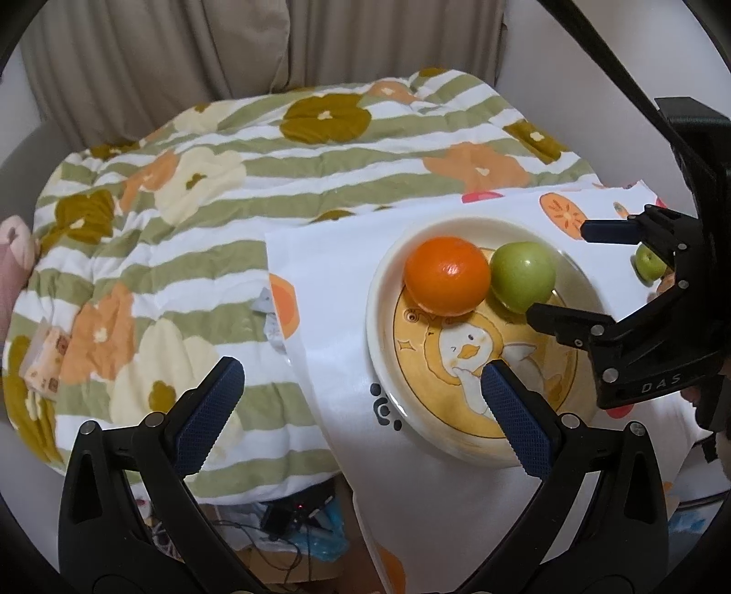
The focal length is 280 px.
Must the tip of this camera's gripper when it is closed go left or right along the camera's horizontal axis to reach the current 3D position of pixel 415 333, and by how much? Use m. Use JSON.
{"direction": "right", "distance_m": 0.037}

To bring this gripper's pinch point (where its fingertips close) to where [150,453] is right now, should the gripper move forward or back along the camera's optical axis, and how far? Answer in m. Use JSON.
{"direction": "back", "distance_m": 0.084}

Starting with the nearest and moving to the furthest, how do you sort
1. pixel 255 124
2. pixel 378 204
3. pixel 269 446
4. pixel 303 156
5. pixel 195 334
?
1. pixel 269 446
2. pixel 195 334
3. pixel 378 204
4. pixel 303 156
5. pixel 255 124

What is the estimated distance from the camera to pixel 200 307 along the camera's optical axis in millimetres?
425

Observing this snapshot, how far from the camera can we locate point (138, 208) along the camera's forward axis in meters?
0.523

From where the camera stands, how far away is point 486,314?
203mm

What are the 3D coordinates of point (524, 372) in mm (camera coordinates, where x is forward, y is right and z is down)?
(176, 118, 68)

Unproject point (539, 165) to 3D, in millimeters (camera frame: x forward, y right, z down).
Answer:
(644, 503, -327)

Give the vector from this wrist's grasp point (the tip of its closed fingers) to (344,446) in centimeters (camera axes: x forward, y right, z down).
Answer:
(2.1, -1.2, 6.8)

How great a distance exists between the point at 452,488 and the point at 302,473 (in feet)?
1.216

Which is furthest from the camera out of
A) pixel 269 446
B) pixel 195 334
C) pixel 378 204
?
pixel 378 204

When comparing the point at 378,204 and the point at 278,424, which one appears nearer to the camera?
the point at 278,424

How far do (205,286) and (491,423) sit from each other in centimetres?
47.6

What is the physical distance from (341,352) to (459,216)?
144mm

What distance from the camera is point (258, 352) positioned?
0.392 metres

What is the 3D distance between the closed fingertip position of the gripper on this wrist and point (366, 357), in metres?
0.063

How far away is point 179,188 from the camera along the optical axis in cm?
56.9

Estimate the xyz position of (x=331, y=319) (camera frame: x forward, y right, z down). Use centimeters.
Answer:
(20.7, -2.4, 2.9)

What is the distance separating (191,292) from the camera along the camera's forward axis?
439mm

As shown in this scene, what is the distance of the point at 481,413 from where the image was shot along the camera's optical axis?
16.1cm

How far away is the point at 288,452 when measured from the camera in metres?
0.383

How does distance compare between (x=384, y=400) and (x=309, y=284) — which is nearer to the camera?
(x=384, y=400)

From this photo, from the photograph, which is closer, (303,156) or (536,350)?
(536,350)

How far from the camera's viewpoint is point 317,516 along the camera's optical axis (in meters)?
0.433

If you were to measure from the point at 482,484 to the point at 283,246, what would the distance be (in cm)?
25.5

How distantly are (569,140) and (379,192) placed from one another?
3.095 ft

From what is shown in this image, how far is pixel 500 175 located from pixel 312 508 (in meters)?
0.867
